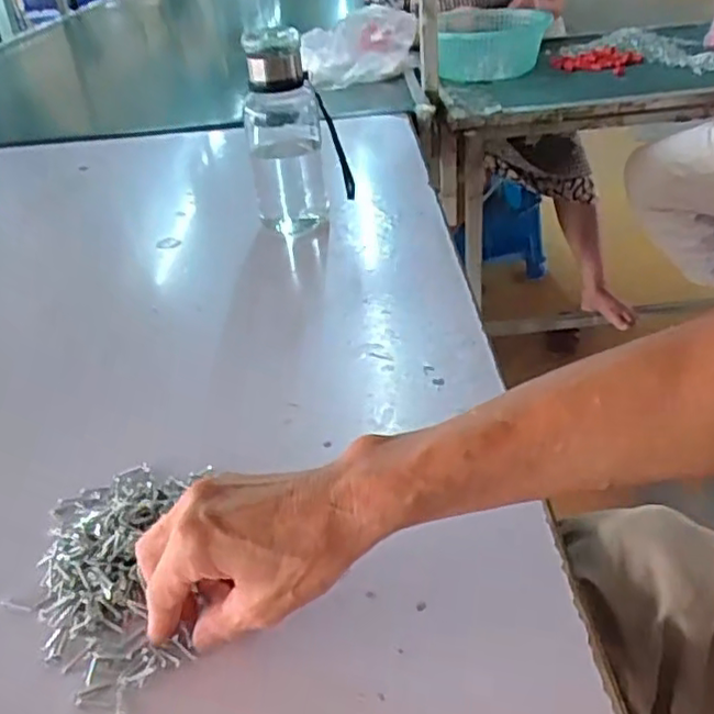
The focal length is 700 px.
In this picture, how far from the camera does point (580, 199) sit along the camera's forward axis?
6.378 feet

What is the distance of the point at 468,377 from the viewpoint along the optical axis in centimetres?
58.7

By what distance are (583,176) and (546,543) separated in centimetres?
164.5

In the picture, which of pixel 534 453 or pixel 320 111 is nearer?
pixel 534 453

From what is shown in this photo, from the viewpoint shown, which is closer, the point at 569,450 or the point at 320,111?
the point at 569,450

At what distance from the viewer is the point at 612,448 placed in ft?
1.090

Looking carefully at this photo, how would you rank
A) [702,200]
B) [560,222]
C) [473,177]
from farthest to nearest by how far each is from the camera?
[560,222]
[473,177]
[702,200]

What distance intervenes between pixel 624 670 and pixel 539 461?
157mm

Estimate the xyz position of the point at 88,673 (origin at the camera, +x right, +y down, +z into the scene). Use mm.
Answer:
(-146, 172, 383)

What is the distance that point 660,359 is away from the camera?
1.118 feet

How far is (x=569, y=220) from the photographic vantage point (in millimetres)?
2018

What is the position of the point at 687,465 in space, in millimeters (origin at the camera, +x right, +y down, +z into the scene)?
(158, 52, 337)

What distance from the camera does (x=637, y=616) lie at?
40.1 cm

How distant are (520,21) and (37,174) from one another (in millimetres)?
1116

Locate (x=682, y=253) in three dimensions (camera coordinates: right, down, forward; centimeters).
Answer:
(64.6, -20.6, 139.9)

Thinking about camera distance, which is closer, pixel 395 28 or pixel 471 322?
pixel 471 322

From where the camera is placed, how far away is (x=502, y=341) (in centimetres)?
189.5

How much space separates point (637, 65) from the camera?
5.300ft

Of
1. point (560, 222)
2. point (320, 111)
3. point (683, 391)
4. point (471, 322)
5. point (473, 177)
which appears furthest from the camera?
point (560, 222)

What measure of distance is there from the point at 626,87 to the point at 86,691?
151.6 centimetres

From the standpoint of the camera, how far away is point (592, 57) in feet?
5.345

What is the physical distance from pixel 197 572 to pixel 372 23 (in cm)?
146.7

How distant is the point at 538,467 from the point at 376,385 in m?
0.257
